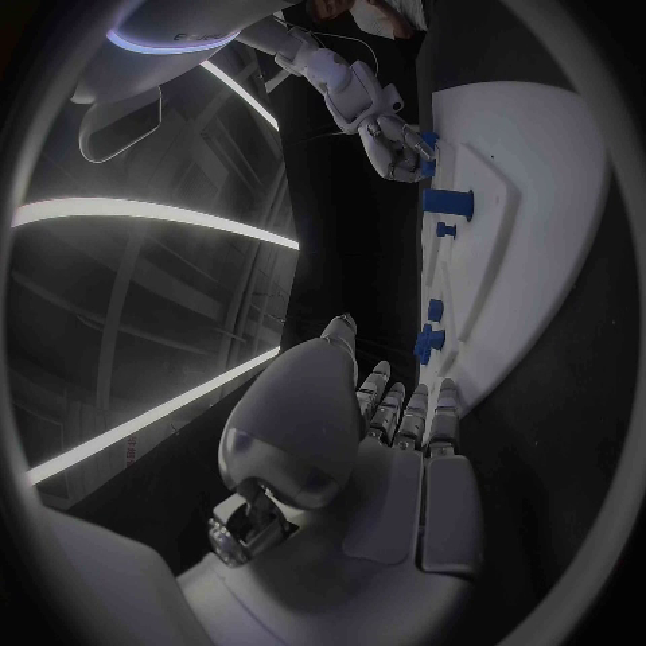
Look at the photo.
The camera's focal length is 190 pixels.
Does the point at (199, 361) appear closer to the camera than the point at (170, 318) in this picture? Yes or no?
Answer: no
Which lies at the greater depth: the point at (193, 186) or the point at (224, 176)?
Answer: The point at (224, 176) is the more distant one.
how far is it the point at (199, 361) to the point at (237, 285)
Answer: That's roughly 1.02 m.
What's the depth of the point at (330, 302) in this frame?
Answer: Looks like 1.72 m.
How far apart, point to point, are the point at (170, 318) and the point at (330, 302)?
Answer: Around 1.88 m, point to point.
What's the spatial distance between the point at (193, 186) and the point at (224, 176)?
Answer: Roughly 0.49 m in a straight line.
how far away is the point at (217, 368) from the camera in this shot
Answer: The camera is 2.39 m from the point at (217, 368).
